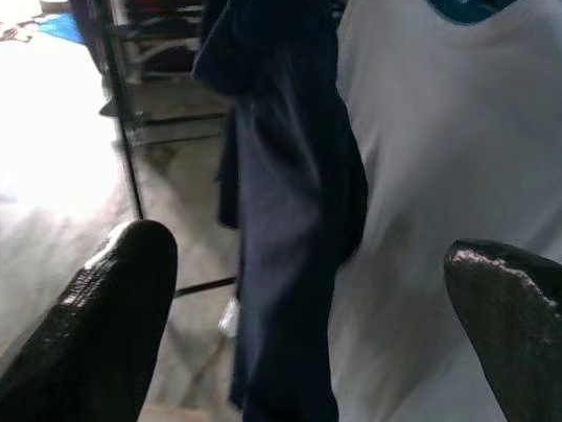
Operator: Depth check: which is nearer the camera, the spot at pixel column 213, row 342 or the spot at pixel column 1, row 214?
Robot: spot at pixel column 213, row 342
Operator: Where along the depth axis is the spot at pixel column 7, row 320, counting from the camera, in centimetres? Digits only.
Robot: 83.2
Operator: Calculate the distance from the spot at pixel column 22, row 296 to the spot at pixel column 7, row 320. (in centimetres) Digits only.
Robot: 5.6
